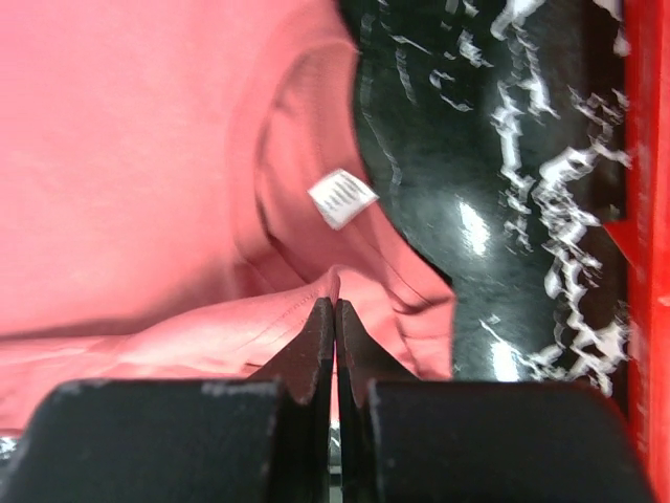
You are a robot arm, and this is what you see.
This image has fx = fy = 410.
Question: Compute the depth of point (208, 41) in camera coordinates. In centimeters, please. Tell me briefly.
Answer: Point (208, 41) sits 21.0 centimeters from the camera.

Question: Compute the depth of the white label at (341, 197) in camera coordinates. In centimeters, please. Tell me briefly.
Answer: The white label at (341, 197) sits 23.0 centimeters from the camera.

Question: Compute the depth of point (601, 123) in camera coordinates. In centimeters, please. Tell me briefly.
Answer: Point (601, 123) sits 19.1 centimeters from the camera.

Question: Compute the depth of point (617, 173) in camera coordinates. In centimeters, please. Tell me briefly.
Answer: Point (617, 173) sits 20.0 centimeters from the camera.

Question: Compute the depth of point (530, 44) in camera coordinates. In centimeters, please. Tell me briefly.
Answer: Point (530, 44) sits 18.3 centimeters from the camera.

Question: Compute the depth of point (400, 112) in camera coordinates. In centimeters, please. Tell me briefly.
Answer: Point (400, 112) sits 20.8 centimeters from the camera.

